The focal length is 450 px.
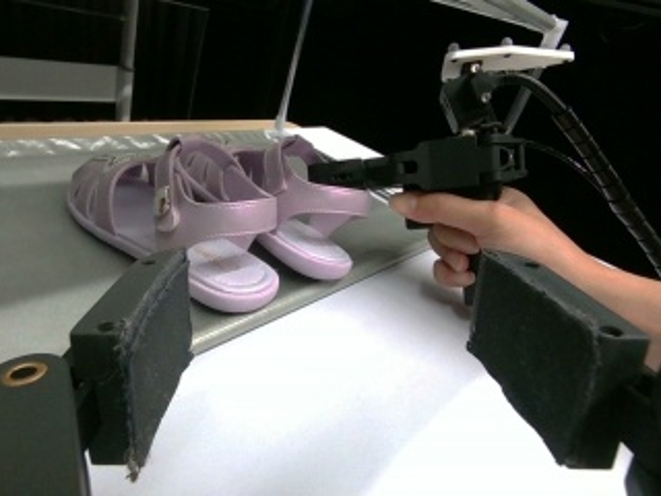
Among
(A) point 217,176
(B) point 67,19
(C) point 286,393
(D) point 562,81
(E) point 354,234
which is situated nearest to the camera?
(C) point 286,393

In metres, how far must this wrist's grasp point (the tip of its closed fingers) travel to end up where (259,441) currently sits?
0.11

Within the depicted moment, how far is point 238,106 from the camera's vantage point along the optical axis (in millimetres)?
1769

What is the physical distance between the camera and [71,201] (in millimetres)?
283

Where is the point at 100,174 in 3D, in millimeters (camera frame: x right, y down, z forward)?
(-147, -47, 274)

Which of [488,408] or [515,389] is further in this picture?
[488,408]

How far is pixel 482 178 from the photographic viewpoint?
0.28m

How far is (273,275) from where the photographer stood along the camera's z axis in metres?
0.26

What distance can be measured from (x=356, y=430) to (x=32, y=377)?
0.17m

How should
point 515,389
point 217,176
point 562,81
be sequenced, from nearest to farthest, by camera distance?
point 515,389 < point 217,176 < point 562,81

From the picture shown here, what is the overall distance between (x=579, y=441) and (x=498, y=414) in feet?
0.64

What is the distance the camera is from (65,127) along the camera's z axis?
15.84 inches

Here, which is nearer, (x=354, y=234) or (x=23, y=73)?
(x=354, y=234)

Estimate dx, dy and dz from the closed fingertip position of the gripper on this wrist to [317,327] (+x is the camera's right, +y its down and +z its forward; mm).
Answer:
(-9, 40, 154)

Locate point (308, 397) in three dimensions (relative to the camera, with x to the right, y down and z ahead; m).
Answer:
(-0.011, 0.074, 0.220)

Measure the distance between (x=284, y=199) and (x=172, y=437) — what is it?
15.3cm

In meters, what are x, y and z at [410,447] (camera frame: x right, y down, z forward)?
(0.037, 0.094, 0.214)

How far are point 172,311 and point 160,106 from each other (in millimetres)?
2081

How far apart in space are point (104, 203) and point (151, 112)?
192.1 cm

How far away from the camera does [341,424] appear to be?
0.698 feet

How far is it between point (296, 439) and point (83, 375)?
0.15 metres

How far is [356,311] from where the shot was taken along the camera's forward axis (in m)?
0.29

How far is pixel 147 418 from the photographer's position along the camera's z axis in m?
0.08

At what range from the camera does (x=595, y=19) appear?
1109 mm

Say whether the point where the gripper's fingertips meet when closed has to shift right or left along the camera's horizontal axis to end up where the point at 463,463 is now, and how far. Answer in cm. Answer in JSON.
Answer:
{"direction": "right", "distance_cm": 6.2}

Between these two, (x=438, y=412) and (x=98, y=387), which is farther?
(x=438, y=412)

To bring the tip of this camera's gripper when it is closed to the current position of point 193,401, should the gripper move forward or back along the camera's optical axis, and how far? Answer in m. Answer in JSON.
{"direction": "forward", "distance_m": 0.083}
